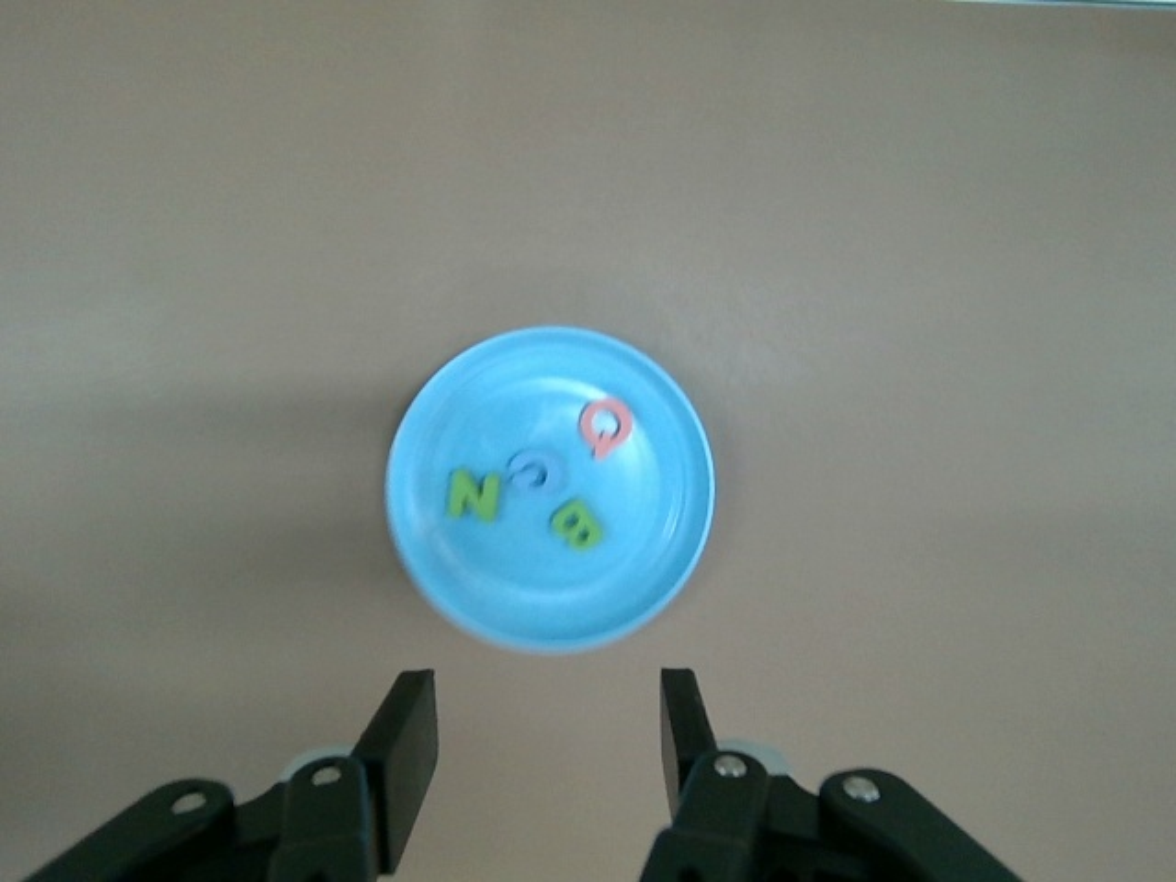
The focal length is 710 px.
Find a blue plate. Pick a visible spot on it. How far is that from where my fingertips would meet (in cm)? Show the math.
Where the fingertips would meet: at (545, 702), depth ≈ 16.4 cm
Blue plate: at (548, 487), depth ≈ 44.4 cm
Ahead = object depth - fingertip depth = 44.4 - 16.4 = 28.0 cm
Right of the fingertips ≈ -1.6 cm
Down from the fingertips ≈ -3.2 cm
Distance = √(ahead² + right² + down²) = √(28.0² + (-1.6)² + (-3.2)²) = 28.2 cm
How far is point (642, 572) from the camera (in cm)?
44.4
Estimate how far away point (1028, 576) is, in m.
0.468
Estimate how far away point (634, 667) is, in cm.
46.3
